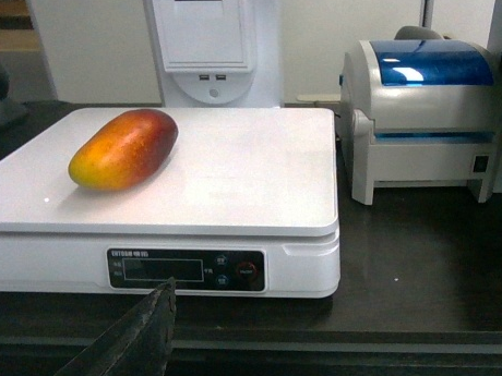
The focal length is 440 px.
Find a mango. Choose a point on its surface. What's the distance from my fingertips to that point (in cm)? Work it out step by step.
Where the fingertips would meet: at (349, 295), depth ~ 10.1 cm
Mango: at (123, 148), depth ~ 37.7 cm
Ahead = object depth - fingertip depth = 37.7 - 10.1 = 27.6 cm
Right of the fingertips ~ -16.9 cm
Down from the fingertips ~ -6.3 cm
Straight-line distance = sqrt(ahead**2 + right**2 + down**2) = sqrt(27.6**2 + (-16.9)**2 + (-6.3)**2) = 33.0 cm
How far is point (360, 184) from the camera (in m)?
0.54
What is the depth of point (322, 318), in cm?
38.7
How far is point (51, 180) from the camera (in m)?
0.42
